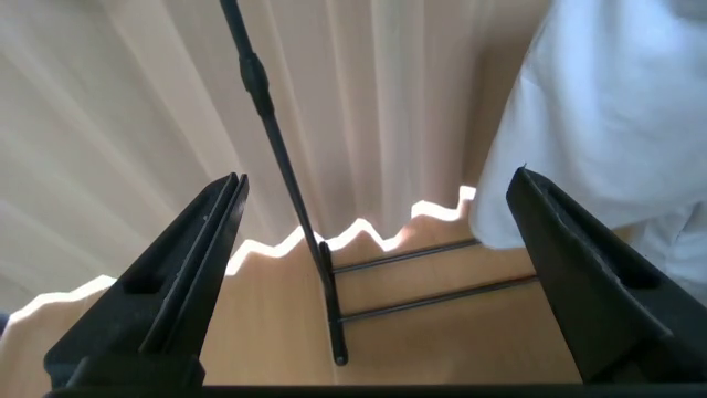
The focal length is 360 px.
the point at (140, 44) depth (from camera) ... 24.2 inches
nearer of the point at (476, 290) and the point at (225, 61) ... The point at (225, 61)
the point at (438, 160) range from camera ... 38.5 inches
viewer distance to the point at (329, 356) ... 41.1 inches
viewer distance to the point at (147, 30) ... 23.5 inches
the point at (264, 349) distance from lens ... 42.4 inches
